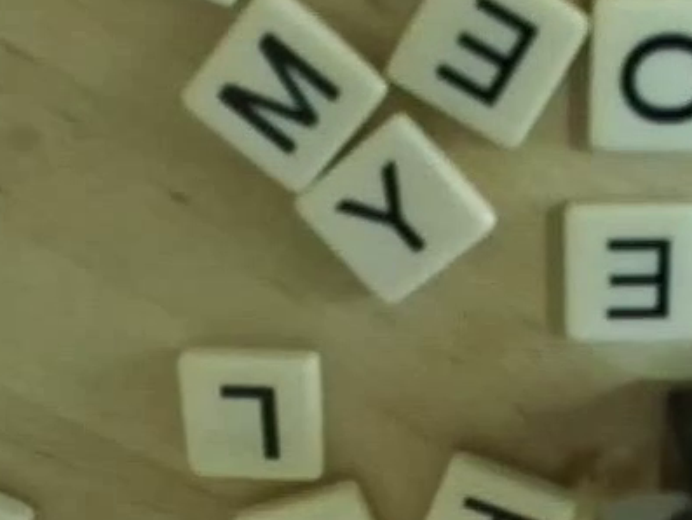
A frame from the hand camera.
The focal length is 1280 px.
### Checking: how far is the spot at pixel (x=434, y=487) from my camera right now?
about 17.9 cm

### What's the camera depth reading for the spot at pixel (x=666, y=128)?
about 15.1 cm

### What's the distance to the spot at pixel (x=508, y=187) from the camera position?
about 16.1 cm

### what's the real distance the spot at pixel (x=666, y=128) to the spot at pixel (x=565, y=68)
about 1.4 cm

